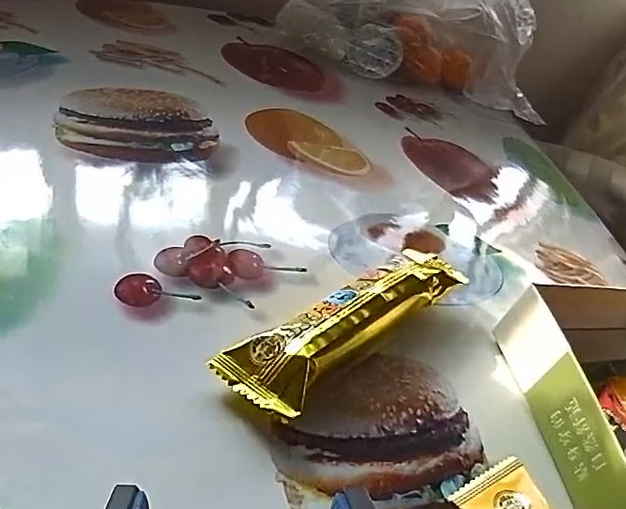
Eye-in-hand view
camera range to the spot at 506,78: 18.4 inches.
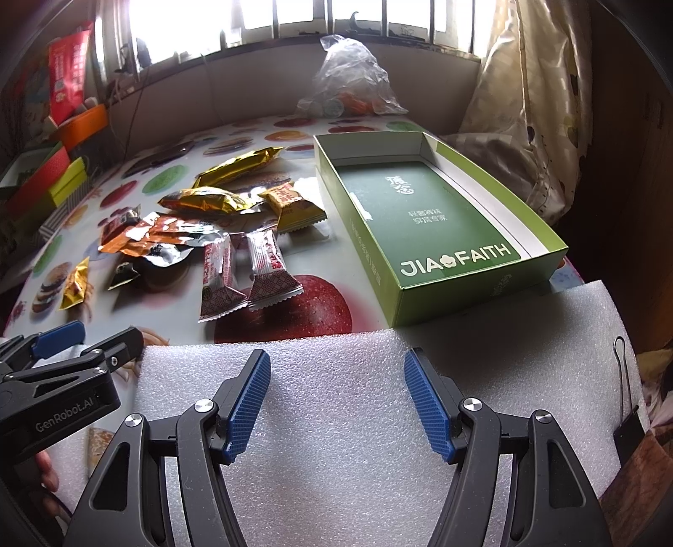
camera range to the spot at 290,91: 20.6 inches.
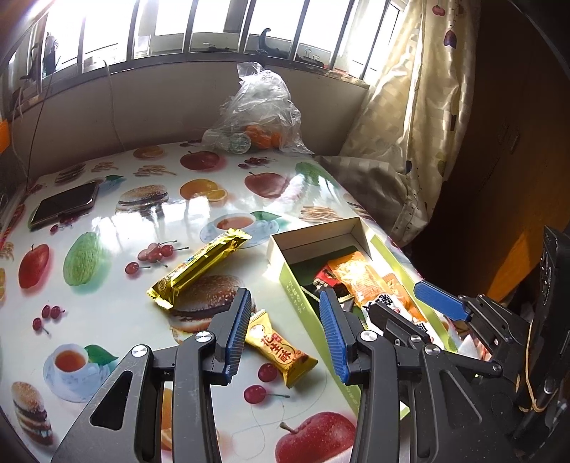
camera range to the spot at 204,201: 12.7 inches.
